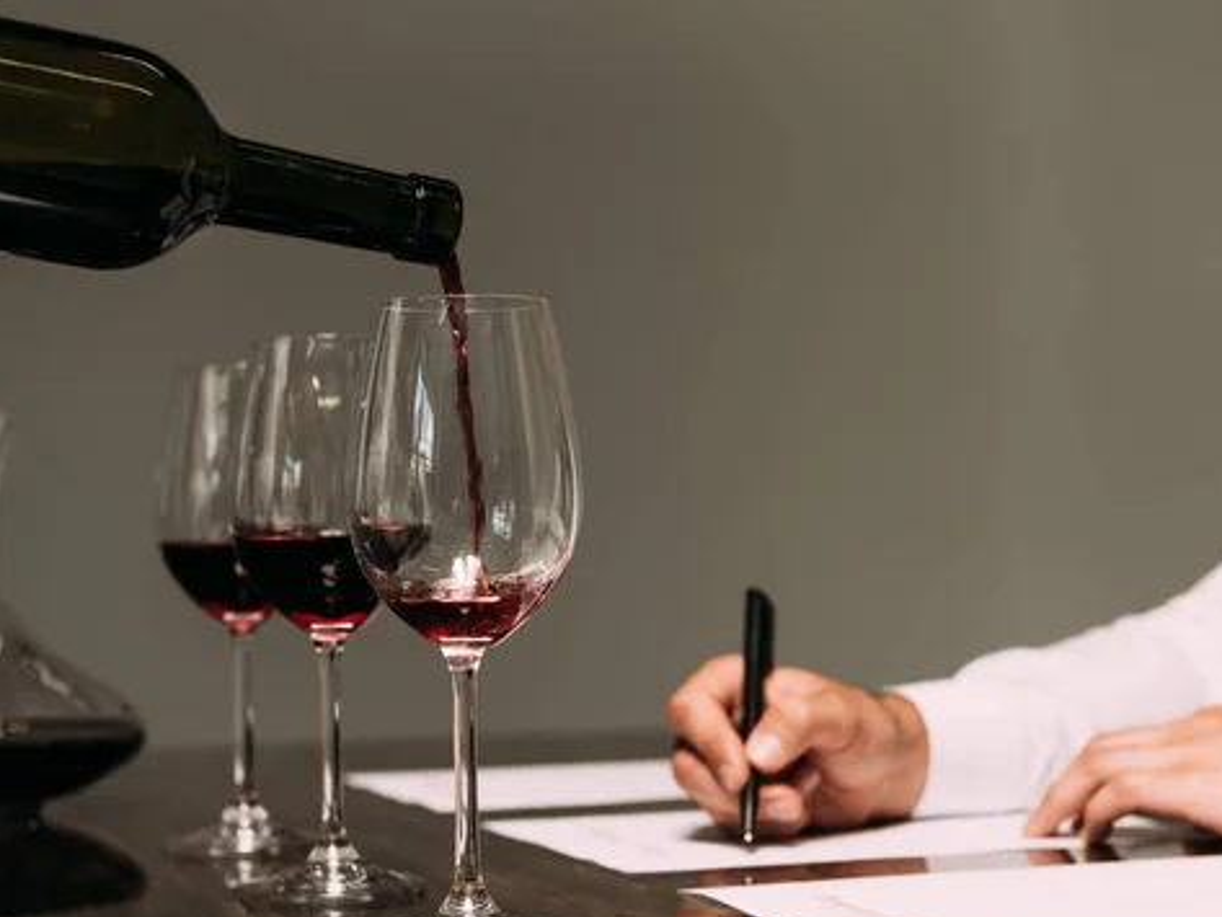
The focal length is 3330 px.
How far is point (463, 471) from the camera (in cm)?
117.0
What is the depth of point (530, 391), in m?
1.177
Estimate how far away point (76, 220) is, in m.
1.286
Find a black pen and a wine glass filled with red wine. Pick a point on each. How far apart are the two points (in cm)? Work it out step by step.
Black pen: at (753, 693), depth ≈ 153.8 cm
Wine glass filled with red wine: at (468, 543), depth ≈ 117.5 cm
Offset in the image plane ≈ 12.9 cm
Depth offset = 153.8 − 117.5 = 36.3 cm
Straight-line distance = √(offset in the image plane² + depth offset²) = √(12.9² + 36.3²) = 38.5 cm
